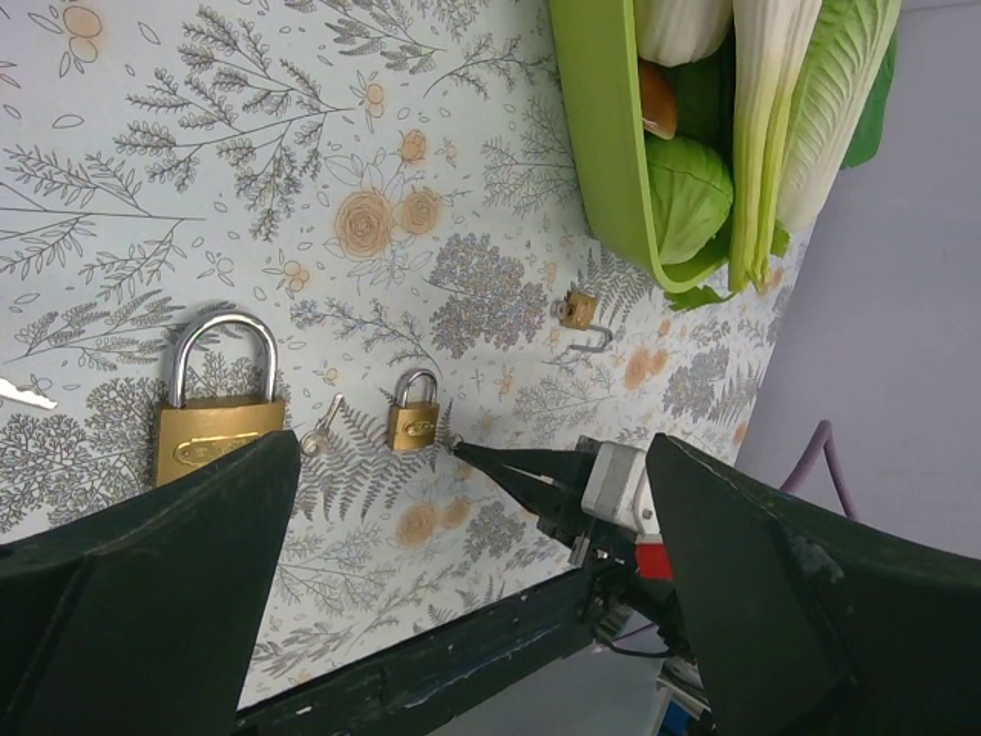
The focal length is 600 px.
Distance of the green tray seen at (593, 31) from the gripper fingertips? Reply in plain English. Distance is 31.1 cm.
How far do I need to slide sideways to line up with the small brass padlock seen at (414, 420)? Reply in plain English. Should be 4.4 cm left.
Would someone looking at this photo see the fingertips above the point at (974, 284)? No.
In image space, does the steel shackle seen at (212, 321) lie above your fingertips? Yes.
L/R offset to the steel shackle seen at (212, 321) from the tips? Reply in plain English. Roughly 13.4 cm left.
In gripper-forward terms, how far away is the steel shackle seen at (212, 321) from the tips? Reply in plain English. Around 13.1 cm forward.
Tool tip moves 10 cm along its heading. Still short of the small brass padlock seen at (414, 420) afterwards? Yes
